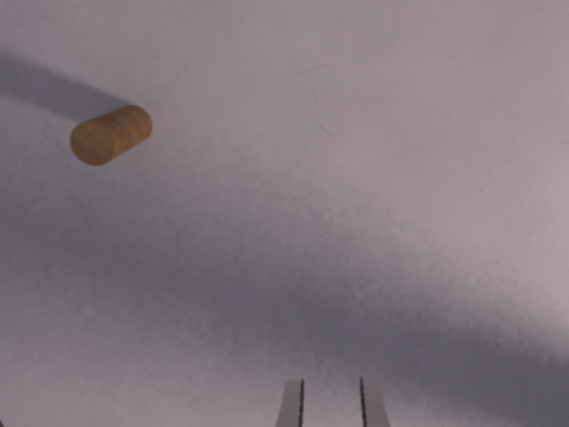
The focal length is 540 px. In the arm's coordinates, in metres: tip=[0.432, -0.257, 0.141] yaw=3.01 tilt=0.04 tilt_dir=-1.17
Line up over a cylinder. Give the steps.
Cylinder: pixel (110, 135)
Going straight down, the gripper lands at: (335, 209)
Gap right in the picture ≈ -0.107 m
Gap up in the picture ≈ 0.059 m
Picture right, in the arm's axes = (cos(yaw), sin(yaw)) = (cos(3.01), sin(3.01)) = (-0.991, 0.131)
Picture up, in the arm's axes = (-sin(yaw), cos(yaw)) = (-0.131, -0.991)
Move = gap right · picture right + gap up · picture up = -0.107 · (-0.991, 0.131) + 0.059 · (-0.131, -0.991) = (0.098, -0.072) m
Goal = tip + move = (0.432, -0.257) + (0.098, -0.072) = (0.530, -0.329) m
Distance to move = √(0.098² + (-0.072)²) = 0.122 m
Lined up to begin with (within 0.02 m)? 0.122 ≥ 0.02, so no
